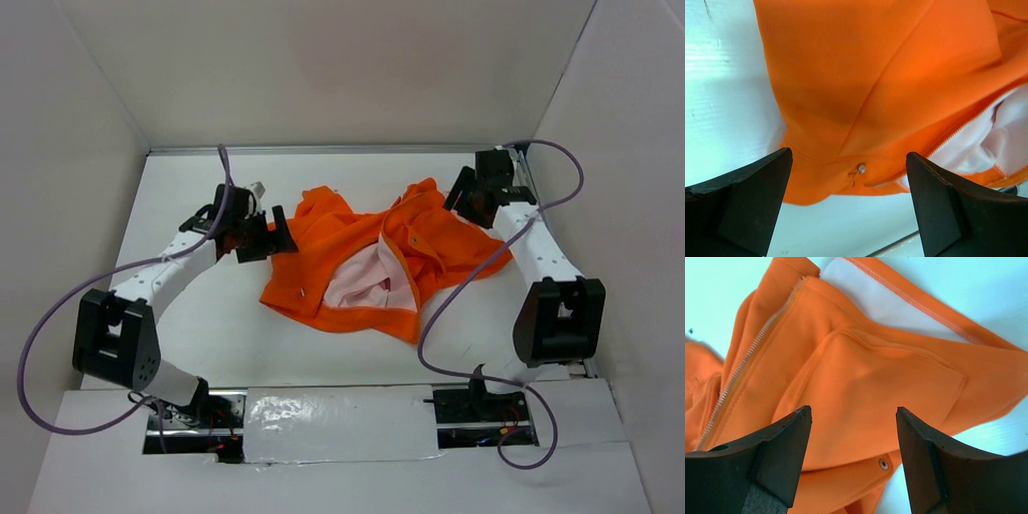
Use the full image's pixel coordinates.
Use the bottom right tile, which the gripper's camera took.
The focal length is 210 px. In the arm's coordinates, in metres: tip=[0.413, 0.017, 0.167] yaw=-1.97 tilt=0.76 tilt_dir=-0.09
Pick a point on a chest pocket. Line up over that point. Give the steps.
Chest pocket: at (872, 401)
Spot straight below the gripper: (874, 393)
Error right in the image ≈ -0.002 m
Error up in the image ≈ -0.008 m
Image right, in the arm's axes = (cos(yaw), sin(yaw)) = (cos(-1.97), sin(-1.97)) = (-0.389, -0.921)
Image up, in the arm's axes = (-sin(yaw), cos(yaw)) = (0.921, -0.389)
Move = error right · image right + error up · image up = -0.002 · (-0.389, -0.921) + (-0.008) · (0.921, -0.389) = (-0.007, 0.005) m
Goal = tip + move = (0.413, 0.017) + (-0.007, 0.005) = (0.406, 0.022) m
Distance to move = √((-0.007)² + 0.005²) = 0.009 m
Lined up before the move (within 0.02 m)? 0.009 < 0.02, so yes
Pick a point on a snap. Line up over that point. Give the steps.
Snap: at (883, 464)
Spot straight below the gripper: (874, 393)
Error right in the image ≈ 0.004 m
Error up in the image ≈ -0.097 m
Image right, in the arm's axes = (cos(yaw), sin(yaw)) = (cos(-1.97), sin(-1.97)) = (-0.389, -0.921)
Image up, in the arm's axes = (-sin(yaw), cos(yaw)) = (0.921, -0.389)
Move = error right · image right + error up · image up = 0.004 · (-0.389, -0.921) + (-0.097) · (0.921, -0.389) = (-0.091, 0.034) m
Goal = tip + move = (0.413, 0.017) + (-0.091, 0.034) = (0.322, 0.051) m
Distance to move = √((-0.091)² + 0.034²) = 0.097 m
Lined up before the move (within 0.02 m)? 0.097 ≥ 0.02, so no
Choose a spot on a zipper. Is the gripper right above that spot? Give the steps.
Zipper: at (747, 358)
Spot straight below the gripper: (874, 393)
Error right in the image ≈ -0.115 m
Error up in the image ≈ 0.035 m
Image right, in the arm's axes = (cos(yaw), sin(yaw)) = (cos(-1.97), sin(-1.97)) = (-0.389, -0.921)
Image up, in the arm's axes = (-sin(yaw), cos(yaw)) = (0.921, -0.389)
Move = error right · image right + error up · image up = -0.115 · (-0.389, -0.921) + 0.035 · (0.921, -0.389) = (0.077, 0.092) m
Goal = tip + move = (0.413, 0.017) + (0.077, 0.092) = (0.490, 0.109) m
Distance to move = √(0.077² + 0.092²) = 0.120 m
Lined up (within 0.02 m)? 0.120 ≥ 0.02, so no
